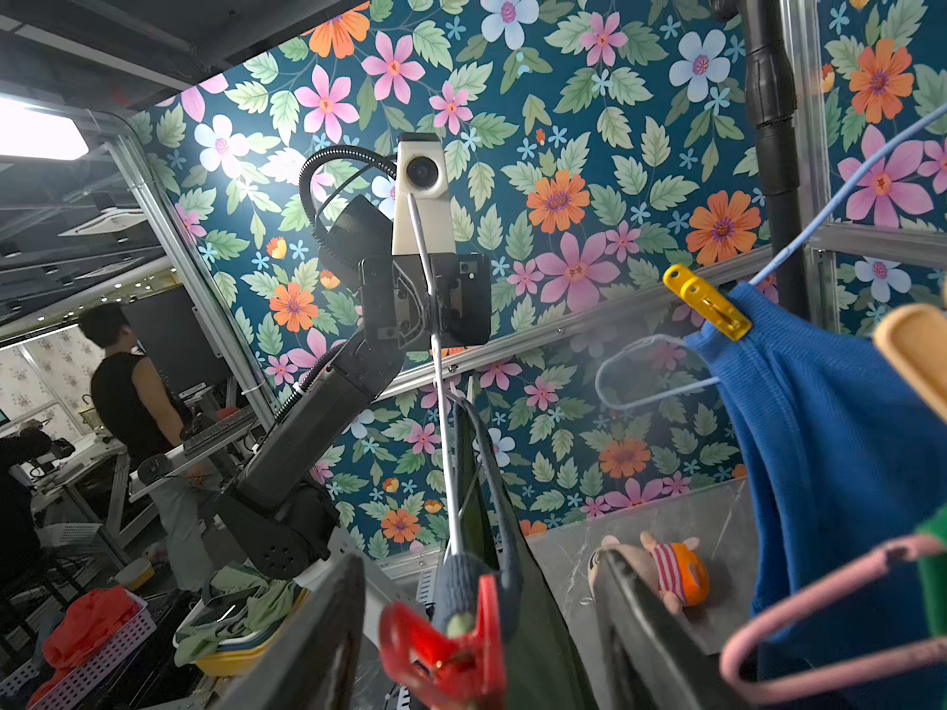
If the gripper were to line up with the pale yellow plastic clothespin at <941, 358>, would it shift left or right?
Right for the pale yellow plastic clothespin at <941, 358>.

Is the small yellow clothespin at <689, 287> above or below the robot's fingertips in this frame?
The small yellow clothespin at <689, 287> appears above the robot's fingertips in the frame.

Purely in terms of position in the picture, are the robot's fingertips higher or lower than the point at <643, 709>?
In the picture, the robot's fingertips appear higher than the point at <643, 709>.

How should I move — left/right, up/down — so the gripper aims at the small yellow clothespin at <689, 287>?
10.9 cm to the right and 2.2 cm up, then it's aligned.

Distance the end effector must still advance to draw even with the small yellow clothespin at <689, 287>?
Looks like 13.2 cm.

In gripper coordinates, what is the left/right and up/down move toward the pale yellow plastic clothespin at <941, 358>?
The sideways and vertical offset from the gripper's axis to the pale yellow plastic clothespin at <941, 358> is 10.9 cm to the right and 4.4 cm up.

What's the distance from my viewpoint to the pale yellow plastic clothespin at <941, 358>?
The pale yellow plastic clothespin at <941, 358> sits about 9.3 cm away.

